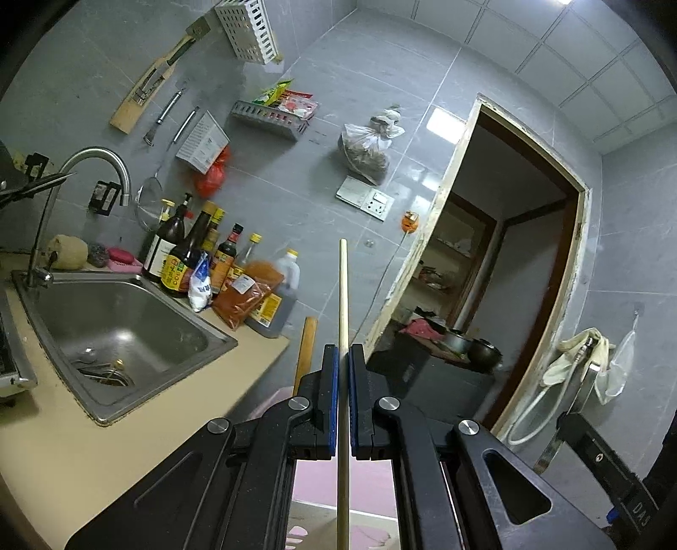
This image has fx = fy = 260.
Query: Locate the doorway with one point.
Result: (507, 253)
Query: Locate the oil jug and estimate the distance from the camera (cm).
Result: (279, 296), 69.3 cm
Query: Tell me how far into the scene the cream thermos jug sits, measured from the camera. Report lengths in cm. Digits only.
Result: Cream thermos jug not found.
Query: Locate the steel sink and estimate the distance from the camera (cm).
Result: (118, 334), 46.6 cm
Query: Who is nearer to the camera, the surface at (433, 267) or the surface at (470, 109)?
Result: surface at (470, 109)
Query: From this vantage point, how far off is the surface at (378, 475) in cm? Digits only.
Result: 31.9
